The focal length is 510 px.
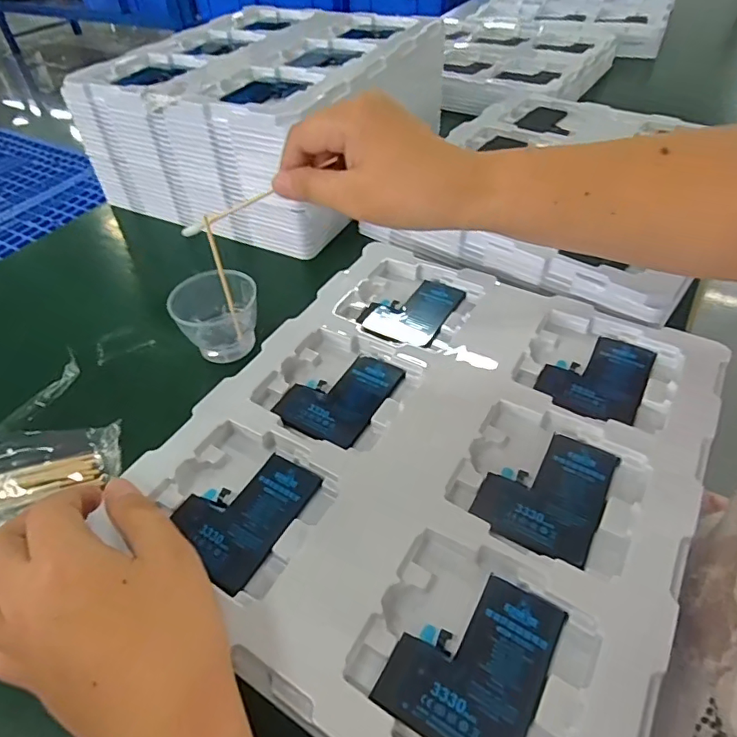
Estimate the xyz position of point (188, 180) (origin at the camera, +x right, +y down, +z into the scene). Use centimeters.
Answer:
(-17.6, -18.3, 49.0)

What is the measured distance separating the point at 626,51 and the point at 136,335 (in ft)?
2.90

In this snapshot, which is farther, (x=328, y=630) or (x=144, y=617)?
(x=328, y=630)

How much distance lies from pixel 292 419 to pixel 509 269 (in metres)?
0.22

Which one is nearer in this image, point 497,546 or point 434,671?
point 434,671

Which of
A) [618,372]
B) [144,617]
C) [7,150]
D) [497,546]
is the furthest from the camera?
[7,150]

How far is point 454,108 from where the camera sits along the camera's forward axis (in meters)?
0.71

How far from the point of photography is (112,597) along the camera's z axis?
0.19m

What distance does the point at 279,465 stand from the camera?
0.30 meters

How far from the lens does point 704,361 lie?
0.34 meters

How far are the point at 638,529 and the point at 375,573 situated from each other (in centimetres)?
13.5

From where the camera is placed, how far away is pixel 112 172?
0.54 metres

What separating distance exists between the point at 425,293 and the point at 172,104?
0.904 feet

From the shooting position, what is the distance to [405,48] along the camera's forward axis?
527 millimetres

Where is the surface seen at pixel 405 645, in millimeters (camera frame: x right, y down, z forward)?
(17, 127, 237)

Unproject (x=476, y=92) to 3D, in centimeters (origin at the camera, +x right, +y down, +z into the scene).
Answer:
(14.6, -37.3, 69.1)

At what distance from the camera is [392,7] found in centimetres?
228.5

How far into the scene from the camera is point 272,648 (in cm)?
23.2

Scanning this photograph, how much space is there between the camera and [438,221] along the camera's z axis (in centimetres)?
29.0

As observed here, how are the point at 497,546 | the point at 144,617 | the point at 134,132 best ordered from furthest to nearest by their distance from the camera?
the point at 134,132
the point at 497,546
the point at 144,617

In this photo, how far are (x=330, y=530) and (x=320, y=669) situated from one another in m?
0.07

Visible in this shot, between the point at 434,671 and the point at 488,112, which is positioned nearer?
the point at 434,671

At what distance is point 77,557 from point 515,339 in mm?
289
